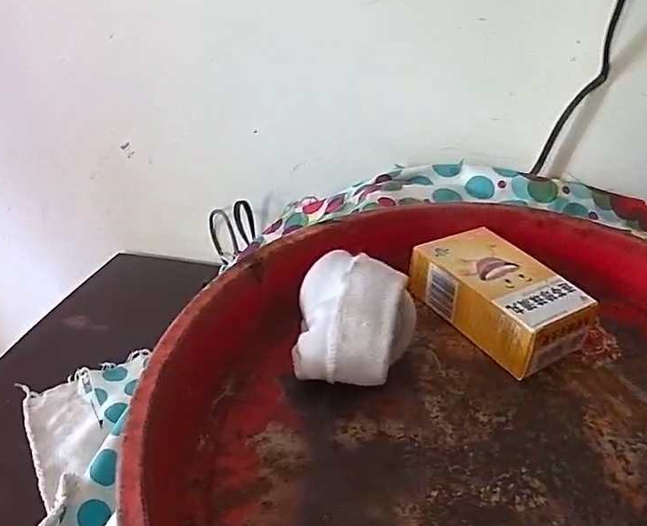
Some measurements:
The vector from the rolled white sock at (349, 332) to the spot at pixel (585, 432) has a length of 112 mm.
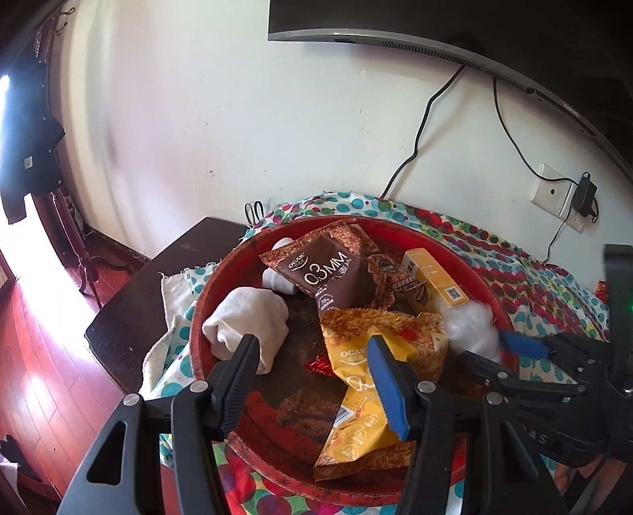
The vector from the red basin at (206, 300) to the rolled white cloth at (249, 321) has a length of 54 mm.
